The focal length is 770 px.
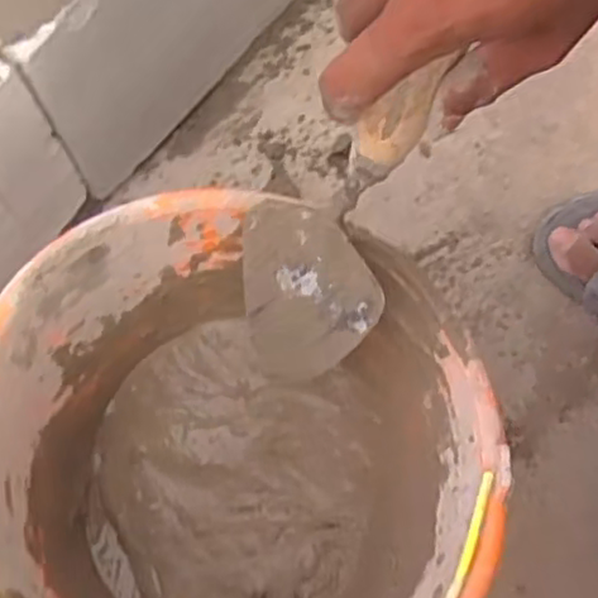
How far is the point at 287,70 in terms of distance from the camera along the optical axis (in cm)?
75.5

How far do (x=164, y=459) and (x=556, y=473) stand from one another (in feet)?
1.033

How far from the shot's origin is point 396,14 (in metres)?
0.294

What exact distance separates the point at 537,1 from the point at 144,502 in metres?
0.431

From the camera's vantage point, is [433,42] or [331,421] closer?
[433,42]

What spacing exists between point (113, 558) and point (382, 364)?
253mm

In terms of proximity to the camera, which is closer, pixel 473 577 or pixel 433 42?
pixel 433 42

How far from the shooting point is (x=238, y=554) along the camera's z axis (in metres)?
0.551

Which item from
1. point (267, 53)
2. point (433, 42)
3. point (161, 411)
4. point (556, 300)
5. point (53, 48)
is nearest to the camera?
point (433, 42)

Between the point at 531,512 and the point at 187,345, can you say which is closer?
the point at 187,345

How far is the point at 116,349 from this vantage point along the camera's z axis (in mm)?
534

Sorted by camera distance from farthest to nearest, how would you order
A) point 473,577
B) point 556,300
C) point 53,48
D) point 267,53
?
point 267,53 → point 556,300 → point 53,48 → point 473,577

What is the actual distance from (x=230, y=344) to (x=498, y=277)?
26.1 cm

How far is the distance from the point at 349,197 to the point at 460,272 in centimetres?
31.3

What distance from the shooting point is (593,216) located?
0.681 metres

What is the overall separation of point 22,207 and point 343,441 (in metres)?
0.304

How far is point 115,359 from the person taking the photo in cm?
54.1

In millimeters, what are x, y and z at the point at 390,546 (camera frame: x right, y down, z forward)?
(63, 173, 528)

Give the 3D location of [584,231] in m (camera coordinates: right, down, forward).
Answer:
(0.242, -0.056, 0.667)

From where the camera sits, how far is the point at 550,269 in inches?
26.54

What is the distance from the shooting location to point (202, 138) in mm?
734

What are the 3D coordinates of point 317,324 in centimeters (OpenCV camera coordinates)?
(1.1, 1.5, 44.4)

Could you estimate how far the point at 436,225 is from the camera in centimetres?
70.2
